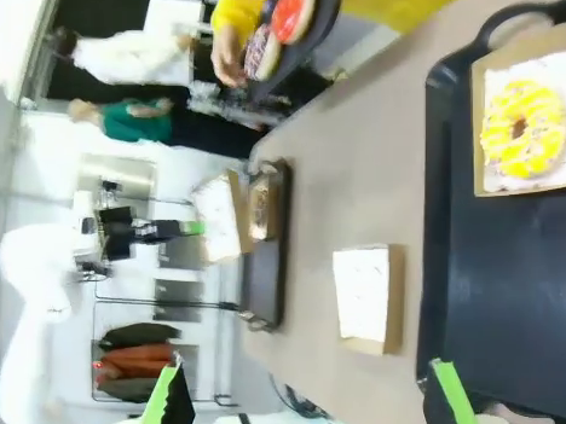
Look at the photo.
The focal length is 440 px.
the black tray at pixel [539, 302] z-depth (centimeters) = 34.2
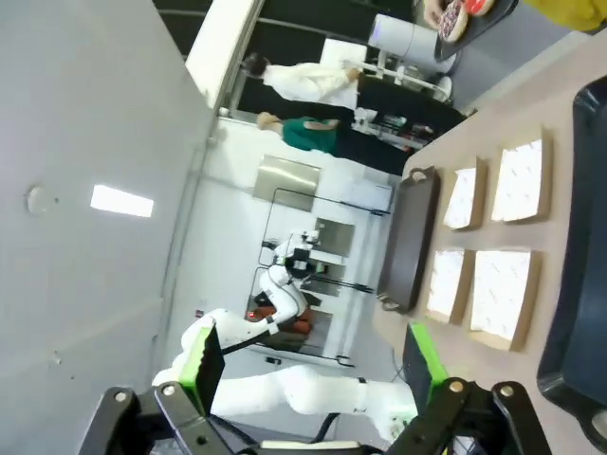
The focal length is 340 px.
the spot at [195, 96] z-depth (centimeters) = 372.0
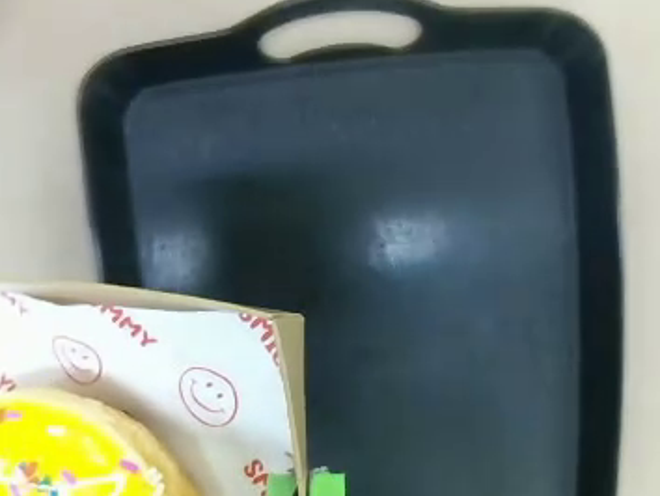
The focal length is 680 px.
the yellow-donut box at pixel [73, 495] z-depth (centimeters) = 14.4
